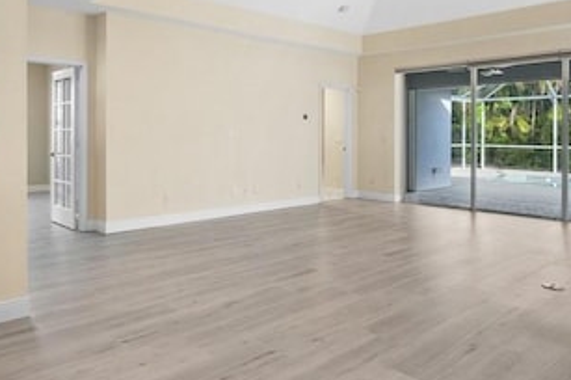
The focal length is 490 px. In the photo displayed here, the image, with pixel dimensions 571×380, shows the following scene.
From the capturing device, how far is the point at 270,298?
12.4ft

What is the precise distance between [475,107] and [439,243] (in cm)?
331

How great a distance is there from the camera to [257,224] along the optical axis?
6.67m

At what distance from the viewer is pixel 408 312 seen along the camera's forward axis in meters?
3.65

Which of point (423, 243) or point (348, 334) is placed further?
point (423, 243)

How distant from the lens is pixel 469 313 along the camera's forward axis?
145 inches

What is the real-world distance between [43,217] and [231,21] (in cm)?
392

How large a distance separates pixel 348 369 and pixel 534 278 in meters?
2.54

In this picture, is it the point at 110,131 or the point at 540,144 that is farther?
the point at 540,144

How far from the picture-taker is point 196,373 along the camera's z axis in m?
2.62

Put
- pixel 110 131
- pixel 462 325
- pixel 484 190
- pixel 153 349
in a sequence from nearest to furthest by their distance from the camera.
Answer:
1. pixel 153 349
2. pixel 462 325
3. pixel 110 131
4. pixel 484 190

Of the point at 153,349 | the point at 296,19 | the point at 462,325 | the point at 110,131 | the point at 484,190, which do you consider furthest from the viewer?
the point at 484,190

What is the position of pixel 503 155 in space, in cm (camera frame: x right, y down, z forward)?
(366, -66, 910)

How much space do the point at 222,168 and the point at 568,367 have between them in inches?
196

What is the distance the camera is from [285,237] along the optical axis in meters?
5.91

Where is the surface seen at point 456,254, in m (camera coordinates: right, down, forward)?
(1.66, 0.61, 5.35)

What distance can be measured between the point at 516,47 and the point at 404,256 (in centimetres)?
440

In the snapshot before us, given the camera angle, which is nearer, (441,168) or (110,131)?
(110,131)

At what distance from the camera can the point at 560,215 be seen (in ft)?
25.4

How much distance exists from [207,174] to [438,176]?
18.1 ft

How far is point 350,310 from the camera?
3635 mm

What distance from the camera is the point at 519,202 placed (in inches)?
351

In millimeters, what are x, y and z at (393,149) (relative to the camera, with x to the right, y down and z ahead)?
(1825, -756, 8995)
